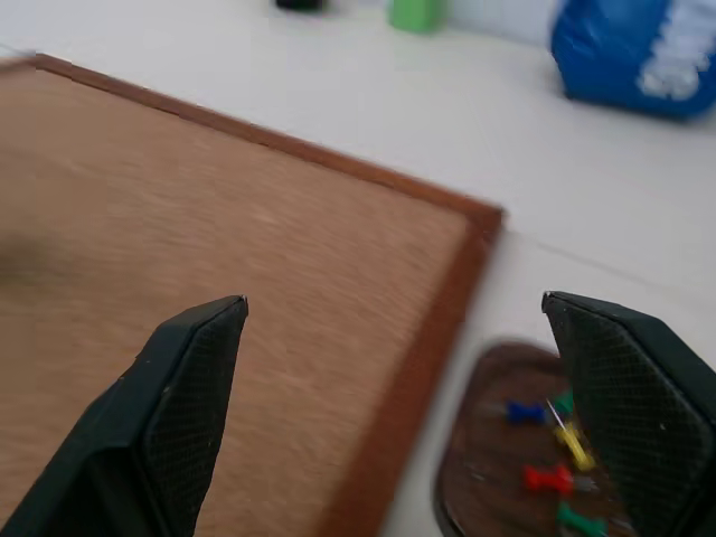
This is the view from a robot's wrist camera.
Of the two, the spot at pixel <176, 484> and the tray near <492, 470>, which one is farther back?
The tray near <492, 470>

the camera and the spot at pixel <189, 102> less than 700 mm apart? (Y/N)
Y

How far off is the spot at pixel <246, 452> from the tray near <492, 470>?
82 mm

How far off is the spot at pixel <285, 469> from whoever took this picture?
140 mm

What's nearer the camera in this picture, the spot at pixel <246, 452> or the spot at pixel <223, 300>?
The spot at pixel <223, 300>

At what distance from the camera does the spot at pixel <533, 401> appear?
168 mm

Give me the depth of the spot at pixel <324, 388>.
162 mm

